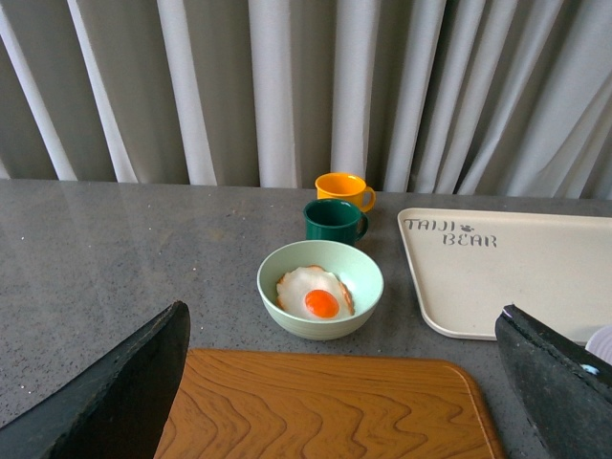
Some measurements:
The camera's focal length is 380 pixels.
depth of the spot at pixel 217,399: 315mm
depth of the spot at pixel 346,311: 405mm
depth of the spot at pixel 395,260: 505mm
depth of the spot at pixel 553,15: 502mm
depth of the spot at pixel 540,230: 568mm
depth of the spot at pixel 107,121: 618mm
